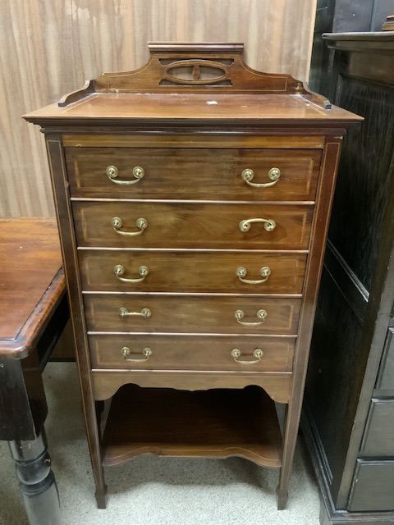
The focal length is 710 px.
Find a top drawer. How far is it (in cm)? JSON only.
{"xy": [193, 174], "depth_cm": 136.5}
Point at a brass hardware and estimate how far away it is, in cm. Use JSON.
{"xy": [272, 176], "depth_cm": 135.7}
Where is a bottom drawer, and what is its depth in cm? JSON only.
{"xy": [190, 352], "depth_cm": 153.9}
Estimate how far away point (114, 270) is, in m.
1.450
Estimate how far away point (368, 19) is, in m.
1.615
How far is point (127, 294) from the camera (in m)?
1.476
